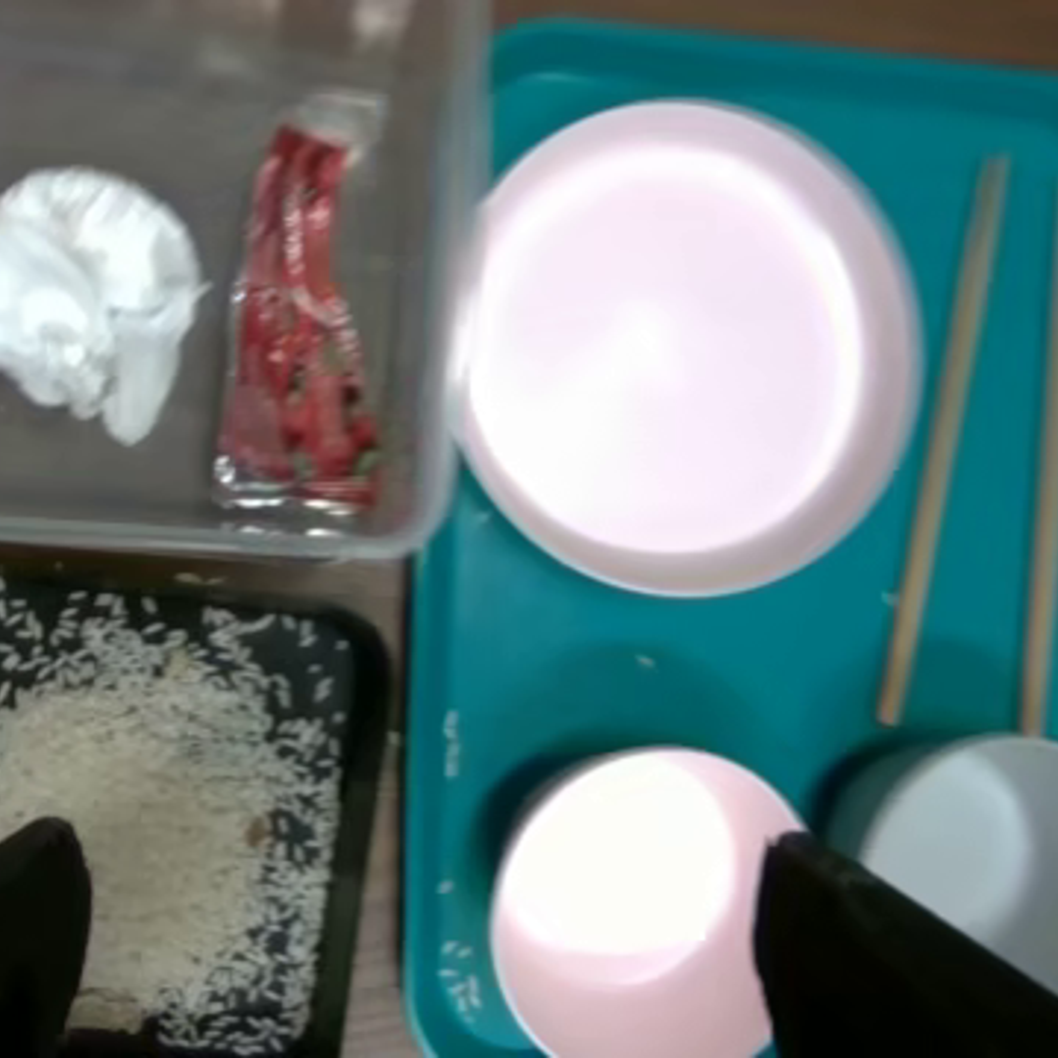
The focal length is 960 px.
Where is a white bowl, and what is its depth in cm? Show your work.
Pixel: (689, 339)
Opposite edges: (638, 590), (742, 113)
Size in the image = √((742 - 638)² + (590 - 113)²) = 488 px
Real size ≈ 18.2 cm
Depth = focal length × real size / size in the image = 960 × 18.2 / 488 = 35.8 cm
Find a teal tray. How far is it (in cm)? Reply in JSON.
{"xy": [571, 671], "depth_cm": 37.0}
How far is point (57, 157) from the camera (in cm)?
34.0
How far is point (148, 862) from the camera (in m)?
0.344
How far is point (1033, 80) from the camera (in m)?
0.380
